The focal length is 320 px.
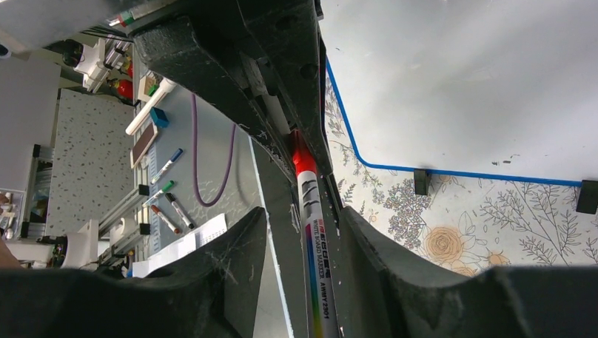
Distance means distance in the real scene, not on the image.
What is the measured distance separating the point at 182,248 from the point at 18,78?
7.436 feet

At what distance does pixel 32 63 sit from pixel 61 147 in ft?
2.25

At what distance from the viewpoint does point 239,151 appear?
24.35 inches

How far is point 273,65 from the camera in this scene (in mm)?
127

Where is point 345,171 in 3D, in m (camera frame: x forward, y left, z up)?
(0.458, -0.067, -0.003)

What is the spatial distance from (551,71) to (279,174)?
38.3 cm

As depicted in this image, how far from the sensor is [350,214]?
12.8 cm

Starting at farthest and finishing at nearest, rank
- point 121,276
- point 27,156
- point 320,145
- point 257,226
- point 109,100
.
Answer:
point 109,100 → point 27,156 → point 121,276 → point 320,145 → point 257,226

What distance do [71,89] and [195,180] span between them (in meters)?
2.24

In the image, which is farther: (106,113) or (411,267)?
(106,113)

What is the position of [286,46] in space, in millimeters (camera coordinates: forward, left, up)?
(118, 5, 45)

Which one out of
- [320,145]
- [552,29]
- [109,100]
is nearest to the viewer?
[320,145]

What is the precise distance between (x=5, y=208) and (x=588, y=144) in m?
2.46

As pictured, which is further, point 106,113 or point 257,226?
point 106,113

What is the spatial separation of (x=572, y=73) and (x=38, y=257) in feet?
3.76

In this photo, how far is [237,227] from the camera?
0.373 feet

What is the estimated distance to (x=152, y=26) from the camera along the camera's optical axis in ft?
0.34

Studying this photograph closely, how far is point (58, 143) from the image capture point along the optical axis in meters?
2.05

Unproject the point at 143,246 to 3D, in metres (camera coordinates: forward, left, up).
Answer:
(0.777, 0.378, -0.189)

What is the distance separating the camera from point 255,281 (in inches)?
4.58

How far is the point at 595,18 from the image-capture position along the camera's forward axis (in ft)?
0.66

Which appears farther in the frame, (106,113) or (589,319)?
(106,113)

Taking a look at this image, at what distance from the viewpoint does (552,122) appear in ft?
0.83
